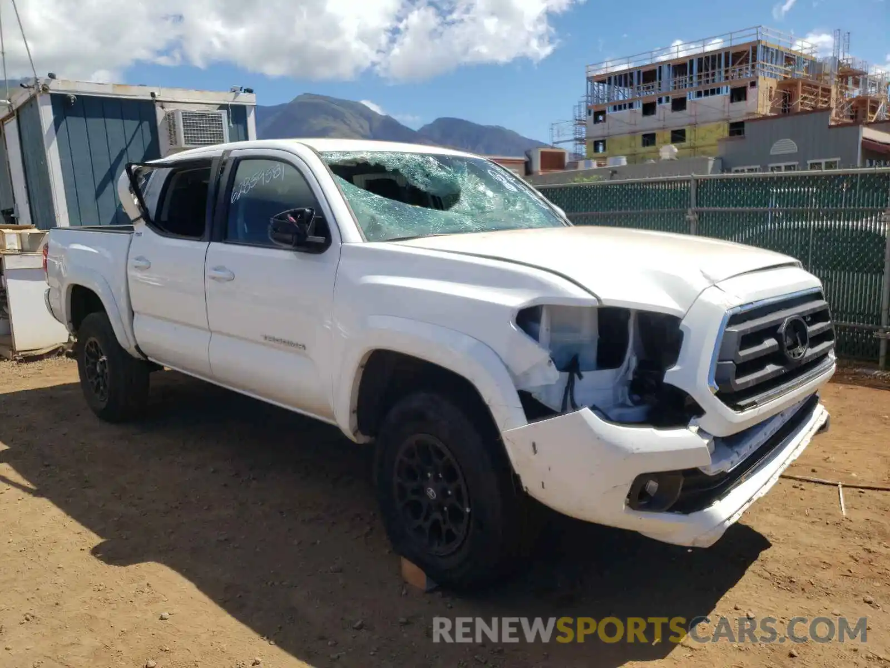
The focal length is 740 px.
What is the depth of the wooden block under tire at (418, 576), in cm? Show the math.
Edges: (400, 560), (436, 588)
Real size: about 20.9 cm
Size in pixels = sqrt((436 - 400)^2 + (588 - 560)^2) = 46 px
Depth = focal length * real size / size in pixels = 740 * 20.9 / 46 = 336.2 cm
